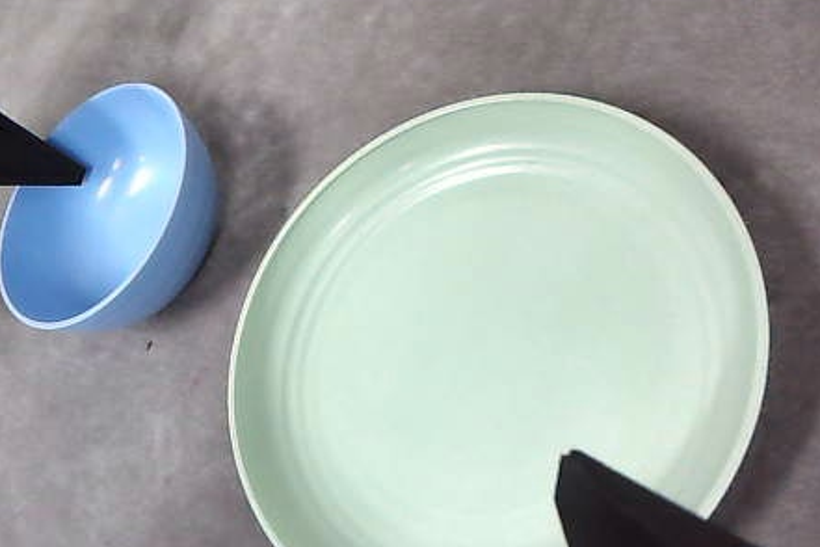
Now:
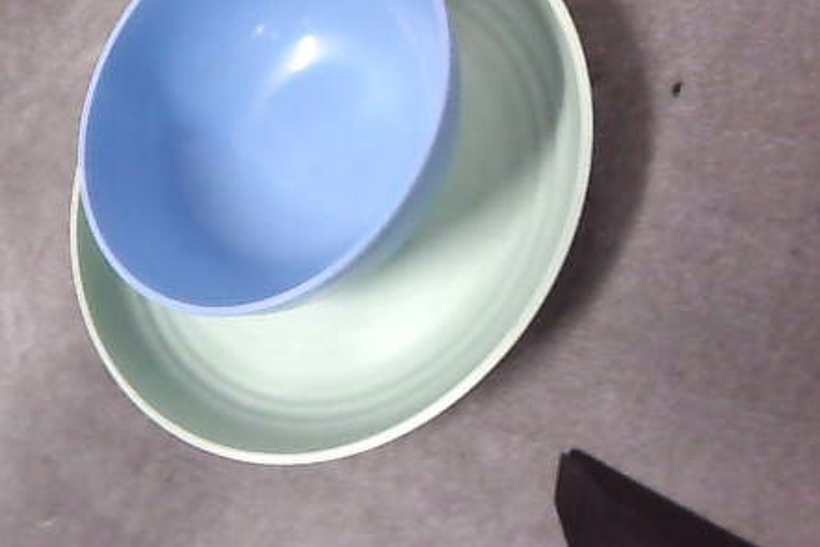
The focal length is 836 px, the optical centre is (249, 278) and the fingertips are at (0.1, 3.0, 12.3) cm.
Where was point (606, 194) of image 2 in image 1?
[781, 417]
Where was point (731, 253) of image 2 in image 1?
out of view
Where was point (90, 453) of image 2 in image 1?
out of view
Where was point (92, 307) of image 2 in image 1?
[243, 445]
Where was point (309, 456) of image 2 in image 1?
out of view
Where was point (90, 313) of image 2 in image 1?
[241, 451]
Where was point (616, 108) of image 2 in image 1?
[795, 329]
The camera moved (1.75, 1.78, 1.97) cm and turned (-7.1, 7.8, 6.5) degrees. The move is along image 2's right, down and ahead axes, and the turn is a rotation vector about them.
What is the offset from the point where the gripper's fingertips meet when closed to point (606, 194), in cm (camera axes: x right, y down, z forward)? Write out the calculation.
Same point in image 1: (781, 417)
Lens distortion: small
Corrected for the turn = (781, 417) rotated by (7.1, -7.8, -6.5) degrees = (635, 256)
Parallax in y = 256 - 194 = 62 px
Pixels from centre = 256 - 278 = -22 px
Depth = (focal length * move down - pixels from centre * move ahead) / parallax = (836 * 1.78 - (-22) * 1.97) / 62 = (1488.08 - (-43.34)) / 62 = 1531.42 / 62 = 24.7 cm
Right of the camera = (x - centre x) * depth / focal length = (606 - 249) * 24.7 / 836 = 10.5 cm
Down from the camera = (y - centre y) * depth / focal length = (194 - 278) * 24.7 / 836 = -2.5 cm
From the fingertips = (right, down, depth) - fingertips = (10.5, -2.5, 24.7) - (0.1, 3.0, 12.3) = (10.4, -5.5, 12.4) cm
Between the fingers? no
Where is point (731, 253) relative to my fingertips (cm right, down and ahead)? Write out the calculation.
Same point in image 1: out of view, so can't triangulate
Depth: about 23.4 cm
Right of the camera = (x - centre x) * depth / focal length = (731 - 249) * 23.4 / 836 = 13.5 cm
Down from the camera = (y - centre y) * depth / focal length = (253 - 278) * 23.4 / 836 = -0.7 cm
From the fingertips = (right, down, depth) - fingertips = (13.5, -0.7, 23.4) - (0.1, 3.0, 12.3) = (13.4, -3.7, 11.1) cm
Between the fingers? no
